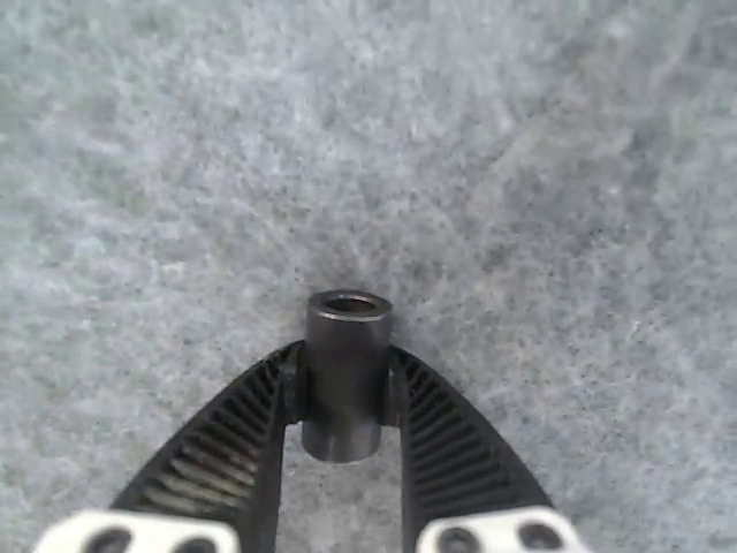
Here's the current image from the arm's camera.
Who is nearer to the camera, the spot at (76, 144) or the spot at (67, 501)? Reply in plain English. I'd say the spot at (76, 144).
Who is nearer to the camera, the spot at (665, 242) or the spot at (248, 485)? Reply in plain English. I'd say the spot at (248, 485).
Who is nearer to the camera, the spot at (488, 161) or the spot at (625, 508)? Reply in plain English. I'd say the spot at (488, 161).
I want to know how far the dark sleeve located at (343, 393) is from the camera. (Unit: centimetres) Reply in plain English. The dark sleeve located at (343, 393) sits about 10.8 centimetres away.
